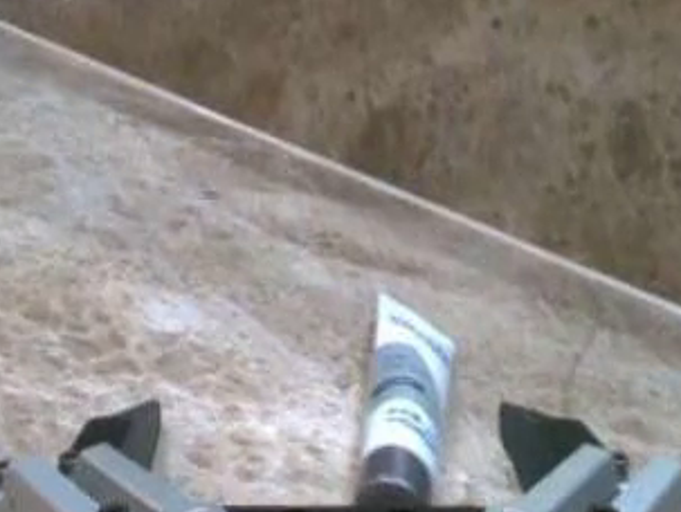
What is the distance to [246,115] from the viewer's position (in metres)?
0.455

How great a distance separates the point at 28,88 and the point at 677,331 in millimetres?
371

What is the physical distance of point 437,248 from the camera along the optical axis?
0.377 meters

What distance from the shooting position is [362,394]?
0.859 ft

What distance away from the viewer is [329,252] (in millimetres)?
345

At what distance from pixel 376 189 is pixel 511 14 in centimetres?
10.4

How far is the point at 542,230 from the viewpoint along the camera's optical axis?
39.9 cm

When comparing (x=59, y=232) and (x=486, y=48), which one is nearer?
(x=59, y=232)

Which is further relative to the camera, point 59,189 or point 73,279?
point 59,189

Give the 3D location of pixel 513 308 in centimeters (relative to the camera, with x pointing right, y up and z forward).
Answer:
(7.8, -1.7, 34.1)

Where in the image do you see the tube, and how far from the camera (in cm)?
(405, 387), 23.2 cm

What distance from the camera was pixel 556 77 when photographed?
0.381 m

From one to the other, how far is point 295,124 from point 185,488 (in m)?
0.258

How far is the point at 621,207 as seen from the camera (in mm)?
382

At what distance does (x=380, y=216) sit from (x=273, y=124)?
0.316 feet

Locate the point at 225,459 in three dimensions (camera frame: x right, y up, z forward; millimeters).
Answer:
(-34, -45, 218)

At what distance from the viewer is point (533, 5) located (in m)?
0.378

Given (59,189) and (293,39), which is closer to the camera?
(59,189)
